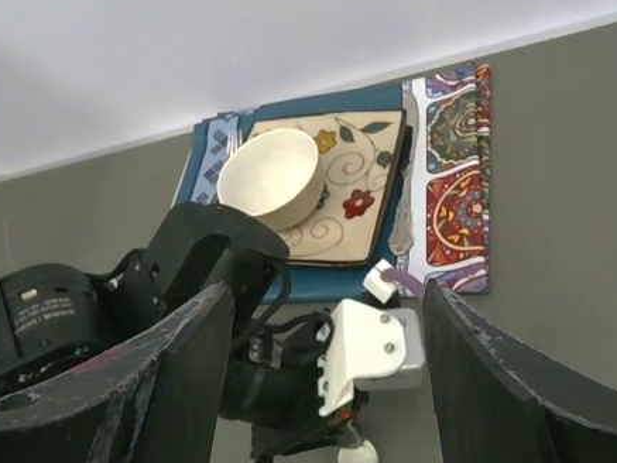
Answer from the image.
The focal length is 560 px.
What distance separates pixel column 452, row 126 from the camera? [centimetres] Roughly 60.5 centimetres from the viewpoint.
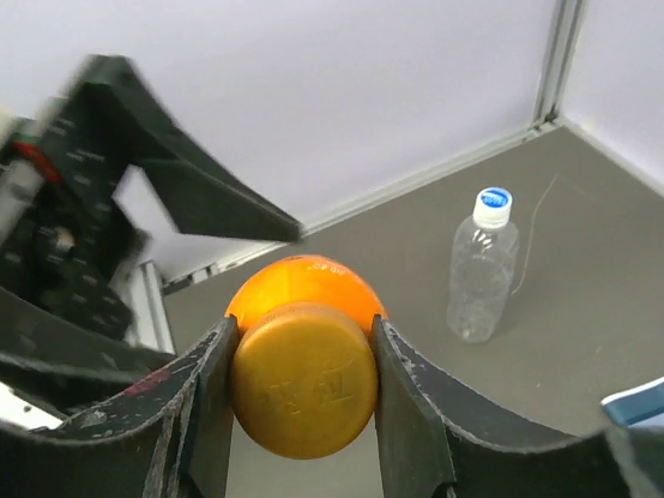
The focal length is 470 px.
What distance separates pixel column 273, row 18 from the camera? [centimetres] Roughly 56.3 centimetres from the viewpoint.
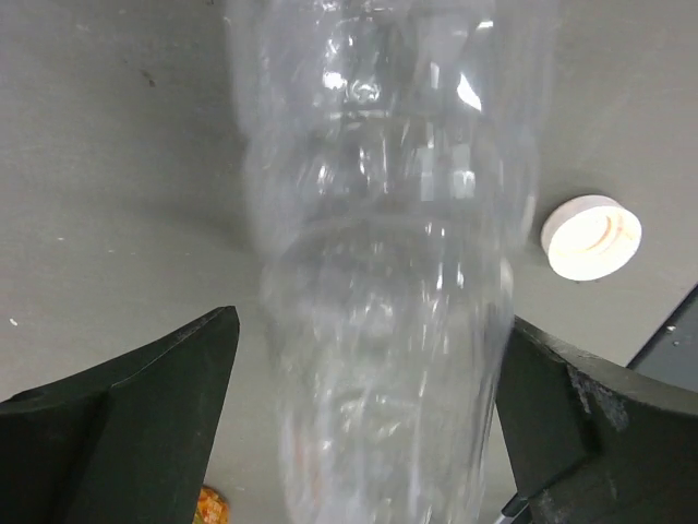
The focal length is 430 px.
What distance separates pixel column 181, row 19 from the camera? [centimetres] Roughly 12.0 centimetres from the viewpoint.
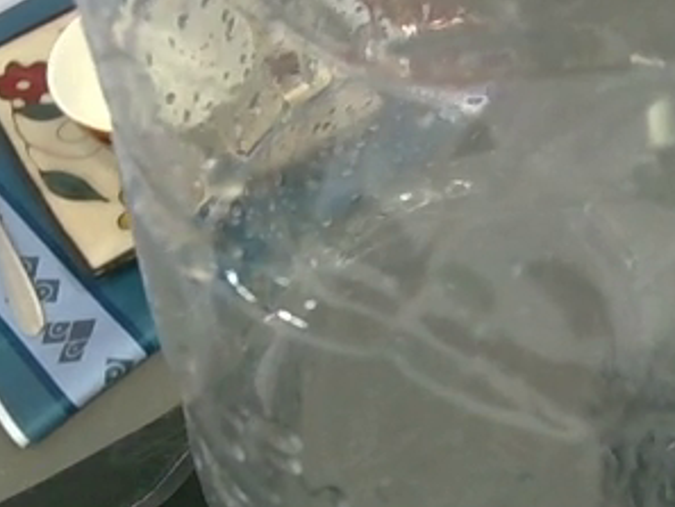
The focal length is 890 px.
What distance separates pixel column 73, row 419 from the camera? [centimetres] Roughly 49.4 centimetres from the viewpoint.
